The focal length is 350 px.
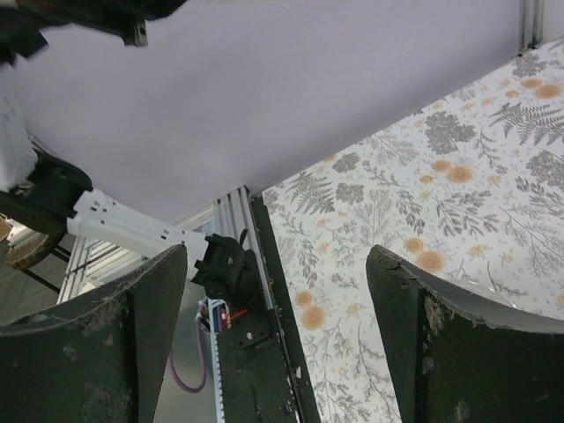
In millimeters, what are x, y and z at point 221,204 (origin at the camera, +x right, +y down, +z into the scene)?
(-146, -19, 857)

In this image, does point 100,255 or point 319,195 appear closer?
point 319,195

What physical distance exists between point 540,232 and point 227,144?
0.60 m

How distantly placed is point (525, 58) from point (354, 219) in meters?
0.50

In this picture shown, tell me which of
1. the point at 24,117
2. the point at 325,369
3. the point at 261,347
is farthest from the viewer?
the point at 24,117

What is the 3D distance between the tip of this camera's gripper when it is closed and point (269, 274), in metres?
0.52

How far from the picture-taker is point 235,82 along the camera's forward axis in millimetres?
695

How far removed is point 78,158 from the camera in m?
0.73

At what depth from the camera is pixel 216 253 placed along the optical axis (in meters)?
0.54

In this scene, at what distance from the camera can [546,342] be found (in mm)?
50

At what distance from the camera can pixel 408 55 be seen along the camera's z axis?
0.74m

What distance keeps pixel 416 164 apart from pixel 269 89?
334mm

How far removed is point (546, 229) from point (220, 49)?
24.15 inches

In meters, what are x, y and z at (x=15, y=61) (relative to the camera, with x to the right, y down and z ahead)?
(-0.258, -0.148, 0.333)

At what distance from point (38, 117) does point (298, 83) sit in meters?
0.52

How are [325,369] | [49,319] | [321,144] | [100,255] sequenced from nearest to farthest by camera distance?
[49,319]
[325,369]
[321,144]
[100,255]

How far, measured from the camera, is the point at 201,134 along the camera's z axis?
75.4cm

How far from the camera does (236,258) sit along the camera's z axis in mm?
553

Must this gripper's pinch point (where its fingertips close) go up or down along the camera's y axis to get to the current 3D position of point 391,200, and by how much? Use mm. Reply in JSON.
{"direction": "up", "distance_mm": 40}

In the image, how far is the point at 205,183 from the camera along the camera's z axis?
0.84 m

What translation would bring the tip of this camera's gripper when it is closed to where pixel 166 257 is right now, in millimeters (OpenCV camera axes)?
(-40, -1, -24)

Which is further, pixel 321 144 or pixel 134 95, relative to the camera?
pixel 321 144

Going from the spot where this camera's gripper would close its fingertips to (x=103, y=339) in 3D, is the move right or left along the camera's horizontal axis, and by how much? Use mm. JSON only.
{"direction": "left", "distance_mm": 39}

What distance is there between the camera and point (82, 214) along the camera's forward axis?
448 millimetres

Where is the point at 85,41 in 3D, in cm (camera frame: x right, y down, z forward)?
(-33.8, -29.7, 59.3)

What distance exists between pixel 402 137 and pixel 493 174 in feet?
0.68

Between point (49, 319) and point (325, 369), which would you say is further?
point (325, 369)
